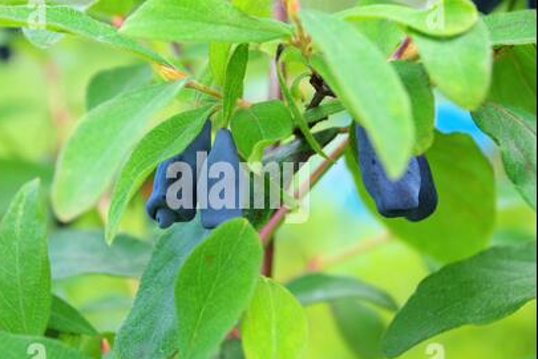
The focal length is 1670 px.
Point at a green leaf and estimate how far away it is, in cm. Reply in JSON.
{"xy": [368, 92], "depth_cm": 29.2}
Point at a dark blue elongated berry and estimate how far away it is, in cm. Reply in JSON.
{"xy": [165, 182], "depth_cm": 35.5}
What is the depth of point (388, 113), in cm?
29.0
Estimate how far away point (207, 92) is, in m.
0.356
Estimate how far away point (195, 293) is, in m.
0.340
